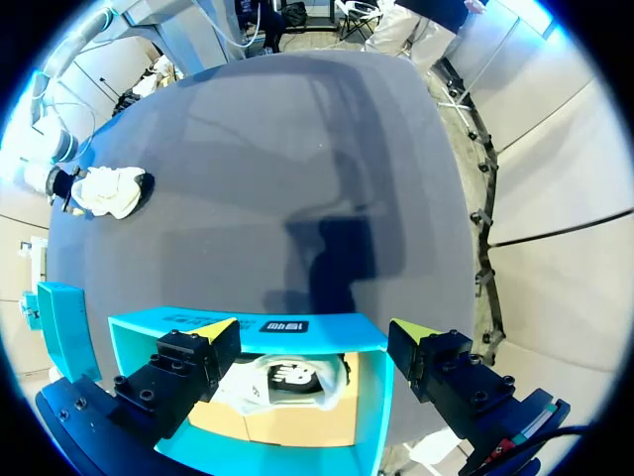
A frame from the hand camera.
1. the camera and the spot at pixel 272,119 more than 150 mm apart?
Yes.
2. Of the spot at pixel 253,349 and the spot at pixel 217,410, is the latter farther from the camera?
Yes.
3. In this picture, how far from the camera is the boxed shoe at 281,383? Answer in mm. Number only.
240
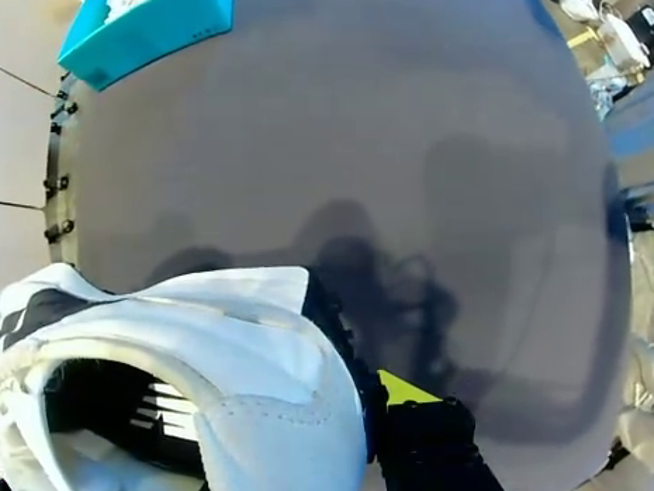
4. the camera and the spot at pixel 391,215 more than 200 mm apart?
Yes.
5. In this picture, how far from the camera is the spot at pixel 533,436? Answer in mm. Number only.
329
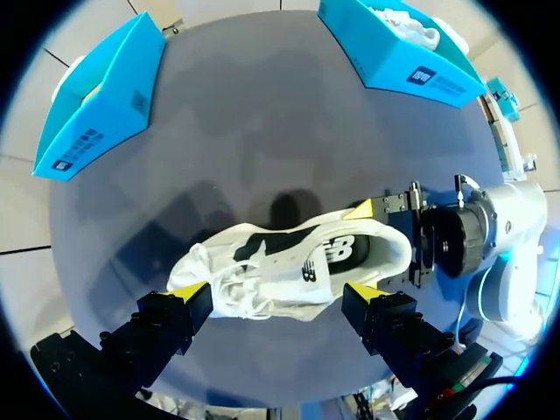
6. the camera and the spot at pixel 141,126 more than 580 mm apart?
No.
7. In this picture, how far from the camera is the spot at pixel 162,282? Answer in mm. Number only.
249
